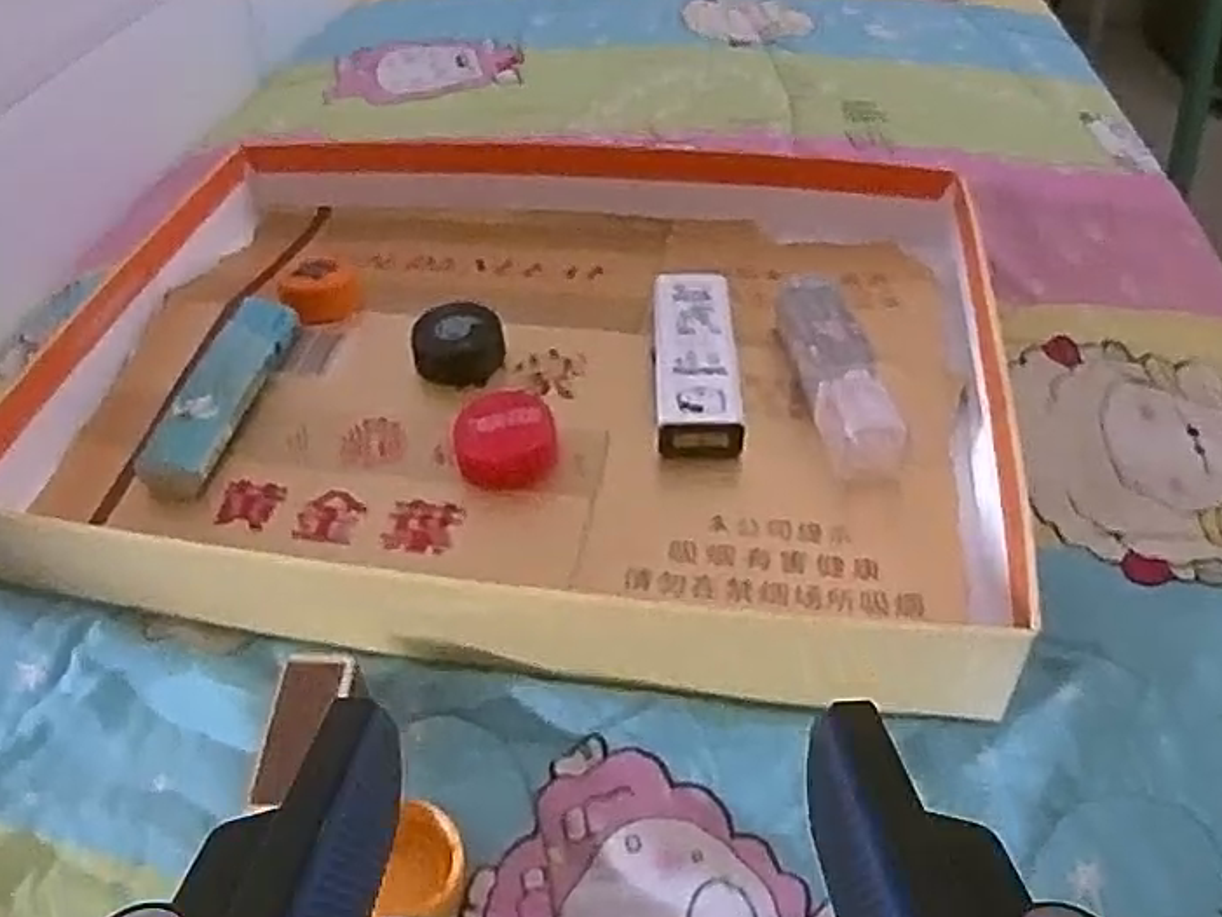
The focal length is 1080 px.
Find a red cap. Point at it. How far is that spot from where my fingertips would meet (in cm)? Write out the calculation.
Where the fingertips would meet: pixel (622, 742), depth ≈ 12.9 cm
Red cap: pixel (509, 443), depth ≈ 30.1 cm
Ahead = object depth - fingertip depth = 30.1 - 12.9 = 17.2 cm
Right of the fingertips ≈ -3.0 cm
Down from the fingertips ≈ -3.7 cm
Distance = √(ahead² + right² + down²) = √(17.2² + (-3.0)² + (-3.7)²) = 17.8 cm
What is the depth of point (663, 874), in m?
0.21
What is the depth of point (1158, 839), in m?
0.21
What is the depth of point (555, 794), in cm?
23.0
